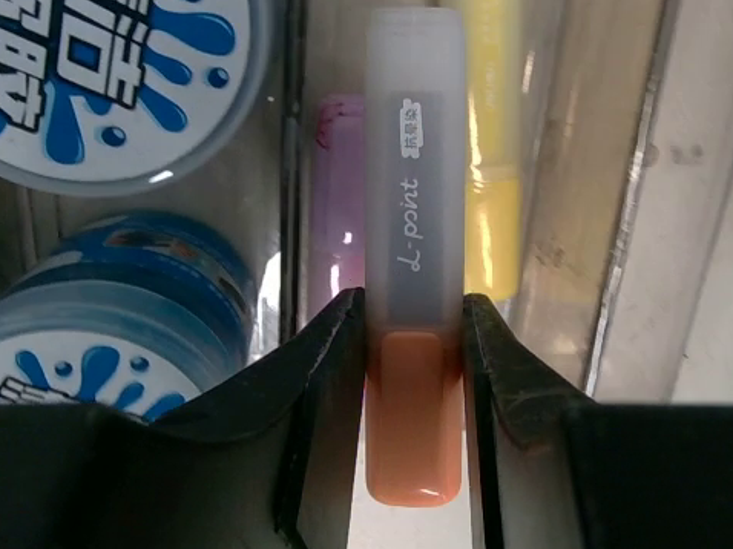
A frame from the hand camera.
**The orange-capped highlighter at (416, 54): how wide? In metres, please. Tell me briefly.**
Just about 0.022 m.

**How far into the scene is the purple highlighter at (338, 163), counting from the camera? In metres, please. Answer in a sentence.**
It's 0.170 m away.

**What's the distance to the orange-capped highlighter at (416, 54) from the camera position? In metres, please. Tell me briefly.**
Around 0.131 m.

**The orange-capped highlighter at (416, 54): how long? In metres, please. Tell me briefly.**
Roughly 0.112 m.

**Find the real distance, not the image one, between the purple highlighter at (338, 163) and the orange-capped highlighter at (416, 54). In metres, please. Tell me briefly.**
0.050 m or so.

